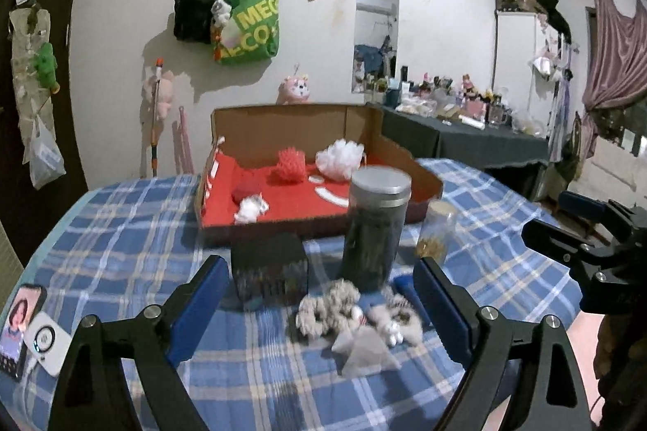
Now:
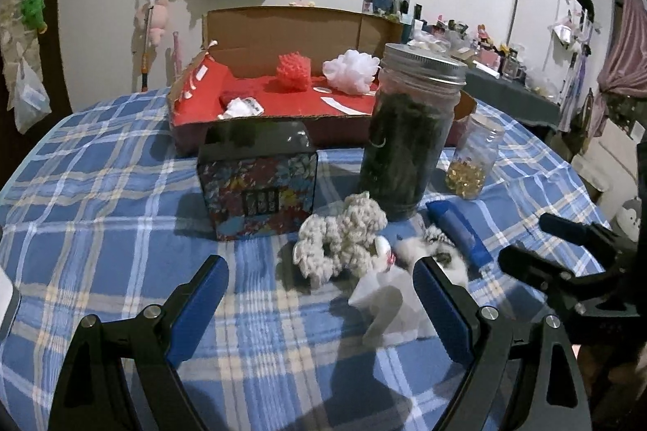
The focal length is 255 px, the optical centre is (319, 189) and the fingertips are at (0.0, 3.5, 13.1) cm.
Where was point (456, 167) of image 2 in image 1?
[422, 243]
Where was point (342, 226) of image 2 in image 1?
[326, 303]
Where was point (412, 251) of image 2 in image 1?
[379, 315]
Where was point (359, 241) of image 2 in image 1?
[339, 310]
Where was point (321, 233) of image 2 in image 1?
[313, 307]
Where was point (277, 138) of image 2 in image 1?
[281, 247]
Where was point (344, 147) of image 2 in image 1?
[334, 236]
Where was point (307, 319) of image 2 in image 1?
[306, 361]
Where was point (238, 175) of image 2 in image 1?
[258, 275]
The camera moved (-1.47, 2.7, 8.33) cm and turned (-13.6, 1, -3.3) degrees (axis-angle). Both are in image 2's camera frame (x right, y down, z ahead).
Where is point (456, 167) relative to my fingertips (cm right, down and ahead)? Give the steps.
Same point in image 1: (422, 243)
Lens distortion: too large to triangulate
Depth by eye ≈ 22.6 cm
Right of the camera ≈ 13.7 cm
Down from the camera ≈ -2.3 cm
From the fingertips = (right, down, depth) - fingertips = (13.7, -2.3, 22.6) - (0.0, 3.5, 13.1) = (13.7, -5.8, 9.5) cm
Between the fingers? no
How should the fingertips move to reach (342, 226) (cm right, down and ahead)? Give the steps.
Same point in image 1: (326, 303)
Lens distortion: small
With the camera's turn undone = (326, 303) rotated by (13.6, -1, 3.3) degrees = (317, 236)
Shift in x = 317 - 342 = -25 px
Pixels from centre = 317 - 319 = -2 px
Depth = (focal length · move right - pixels from centre · move ahead) / shift = (255 · (-1.47) - (-2) · 8.33) / (-25) = (-374.85 - (-16.66)) / (-25) = -358.19 / (-25) = 14.3 cm
Right of the camera = (x - centre x) · depth / focal length = (342 - 319) · 14.3 / 255 = 1.3 cm
Down from the camera = (y - centre y) · depth / focal length = (226 - 189) · 14.3 / 255 = 2.1 cm
From the fingertips = (right, down, depth) - fingertips = (1.3, 2.1, 14.3) - (0.0, 3.5, 13.1) = (1.3, -1.4, 1.2) cm
Between the fingers? no
